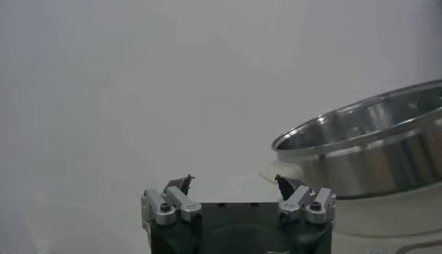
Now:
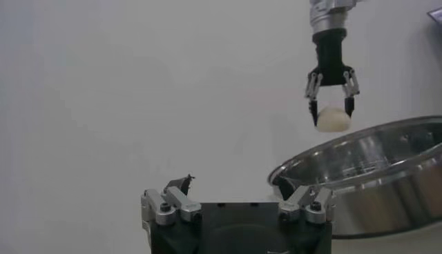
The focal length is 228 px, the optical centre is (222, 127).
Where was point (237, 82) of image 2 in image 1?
[242, 52]
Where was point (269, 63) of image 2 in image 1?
[276, 32]
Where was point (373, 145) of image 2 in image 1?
[382, 112]
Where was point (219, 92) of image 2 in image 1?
[223, 63]
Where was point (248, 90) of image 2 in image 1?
[253, 61]
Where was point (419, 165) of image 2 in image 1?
[429, 124]
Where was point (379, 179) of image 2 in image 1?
[386, 138]
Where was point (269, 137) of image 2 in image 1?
[274, 108]
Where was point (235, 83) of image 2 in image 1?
[240, 53]
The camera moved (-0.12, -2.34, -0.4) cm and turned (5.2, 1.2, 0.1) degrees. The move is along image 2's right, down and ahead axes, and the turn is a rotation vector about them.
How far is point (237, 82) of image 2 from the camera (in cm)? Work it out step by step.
Same point in image 1: (242, 52)
Lens distortion: small
Corrected for the turn = (242, 52) rotated by (-5.2, -1.2, -0.1) degrees = (237, 74)
Parallax in y = 74 - 82 = -8 px, too small to triangulate
Estimated depth: about 71.6 cm
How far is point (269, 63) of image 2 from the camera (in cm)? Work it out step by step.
Same point in image 1: (276, 32)
Lens distortion: small
Corrected for the turn = (276, 32) rotated by (-5.2, -1.2, -0.1) degrees = (269, 56)
Parallax in y = 56 - 63 = -7 px, too small to triangulate
Estimated depth: about 74.5 cm
